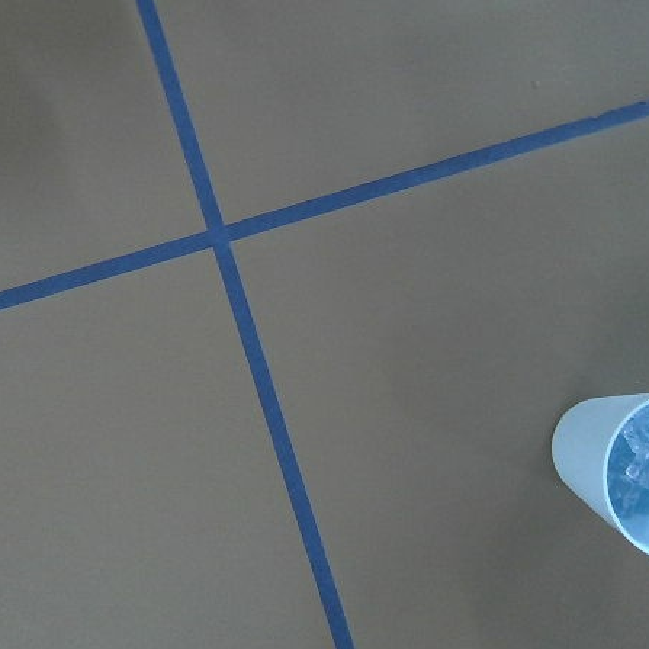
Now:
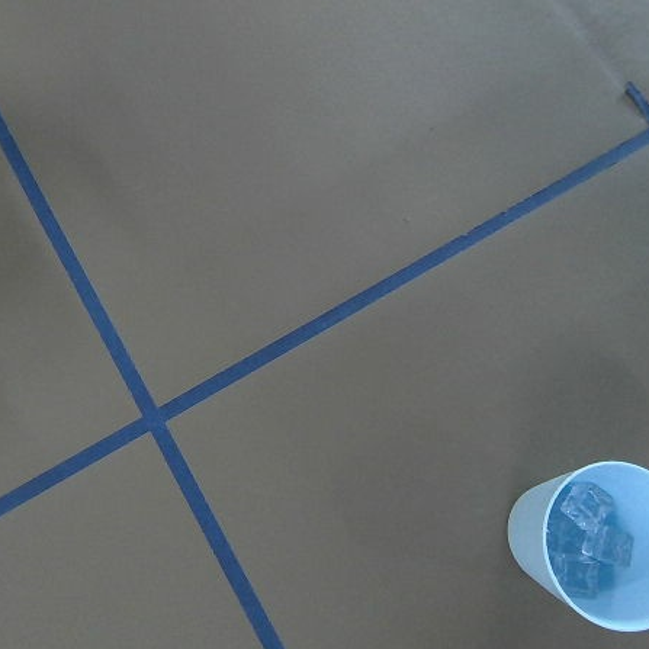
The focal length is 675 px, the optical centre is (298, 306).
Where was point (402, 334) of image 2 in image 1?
[500, 209]
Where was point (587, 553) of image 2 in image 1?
[630, 475]
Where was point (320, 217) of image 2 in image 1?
[444, 56]
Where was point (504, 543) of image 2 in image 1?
[546, 445]
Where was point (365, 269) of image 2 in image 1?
[478, 128]
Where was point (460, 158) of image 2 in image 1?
[618, 26]
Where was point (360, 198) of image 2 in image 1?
[494, 45]
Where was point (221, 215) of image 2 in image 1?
[335, 29]
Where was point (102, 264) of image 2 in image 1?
[194, 55]
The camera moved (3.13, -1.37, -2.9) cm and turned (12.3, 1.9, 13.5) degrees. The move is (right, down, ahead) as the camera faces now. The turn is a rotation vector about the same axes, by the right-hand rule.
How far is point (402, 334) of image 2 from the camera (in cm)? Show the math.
Same point in image 1: (500, 209)
Lens distortion: small
Without the rotation = (500, 209) rotated by (-12.3, -1.9, -13.5) degrees = (463, 313)
Shift in x = 463 - 402 = 61 px
Pixels from centre = 463 - 298 = 165 px
Depth = (focal length · move right - pixels from centre · move ahead) / shift = (675 · 3.13 - 165 · (-2.9)) / 61 = (2112.75 - (-478.5)) / 61 = 2591.25 / 61 = 42.5 cm
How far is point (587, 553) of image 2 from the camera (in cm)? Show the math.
Same point in image 1: (630, 475)
Lens distortion: small
Without the rotation = (630, 475) rotated by (-12.3, -1.9, -13.5) degrees = (673, 547)
Shift in x = 673 - 587 = 86 px
Pixels from centre = 673 - 298 = 375 px
Depth = (focal length · move right - pixels from centre · move ahead) / shift = (675 · 3.13 - 375 · (-2.9)) / 86 = (2112.75 - (-1087.5)) / 86 = 3200.25 / 86 = 37.2 cm
